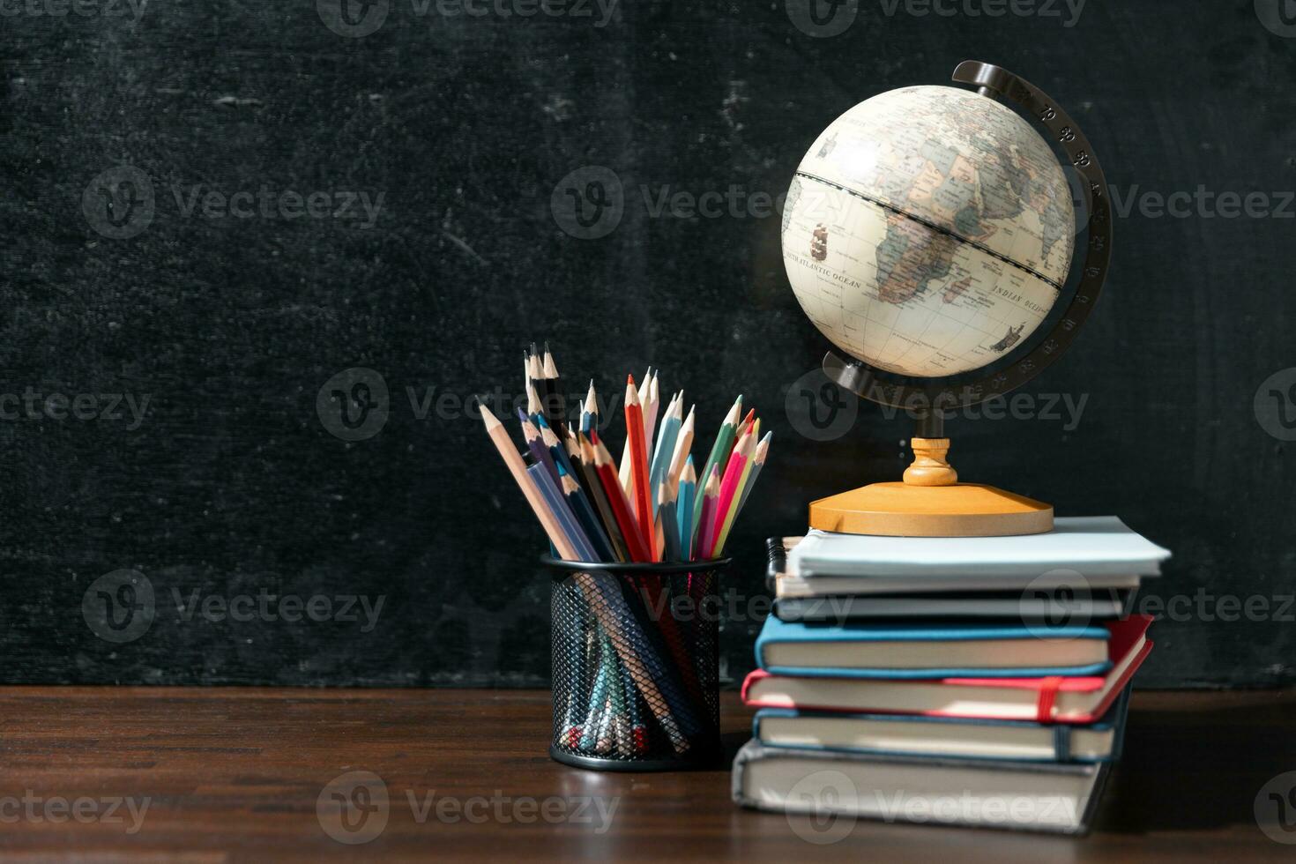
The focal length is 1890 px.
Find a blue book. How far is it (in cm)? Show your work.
Pixel: (943, 734)
Endpoints: (752, 729), (1122, 740)
Size in the image = √((1122 - 752)² + (740 - 729)²) = 370 px
True size ≈ 17.8 cm
Depth = focal length · true size / size in the image = 1890 · 17.8 / 370 = 90.9 cm
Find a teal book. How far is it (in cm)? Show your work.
Pixel: (929, 649)
Endpoints: (756, 649), (1106, 651)
Size in the image = √((1106 - 756)² + (651 - 649)²) = 350 px
True size ≈ 16.9 cm
Depth = focal length · true size / size in the image = 1890 · 16.9 / 350 = 91.3 cm
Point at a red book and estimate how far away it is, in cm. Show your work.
Pixel: (968, 689)
Endpoints: (747, 701), (1135, 670)
Size in the image = √((1135 - 747)² + (701 - 670)²) = 389 px
True size ≈ 18.8 cm
Depth = focal length · true size / size in the image = 1890 · 18.8 / 389 = 91.3 cm
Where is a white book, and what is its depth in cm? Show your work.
Pixel: (984, 554)
Endpoints: (787, 560), (1168, 552)
Size in the image = √((1168 - 787)² + (560 - 552)²) = 381 px
True size ≈ 18.5 cm
Depth = focal length · true size / size in the image = 1890 · 18.5 / 381 = 91.8 cm
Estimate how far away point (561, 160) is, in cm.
118.1
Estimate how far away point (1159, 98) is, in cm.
116.3
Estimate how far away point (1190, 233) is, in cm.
116.6
